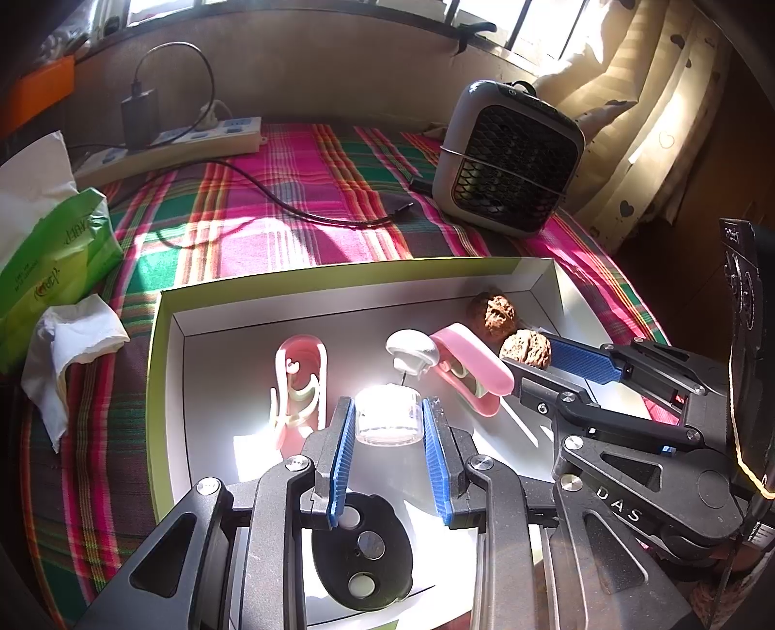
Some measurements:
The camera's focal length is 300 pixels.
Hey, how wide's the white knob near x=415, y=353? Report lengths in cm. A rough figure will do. 2cm
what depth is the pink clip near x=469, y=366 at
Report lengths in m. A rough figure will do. 0.13m
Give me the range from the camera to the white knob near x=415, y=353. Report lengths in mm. 130mm
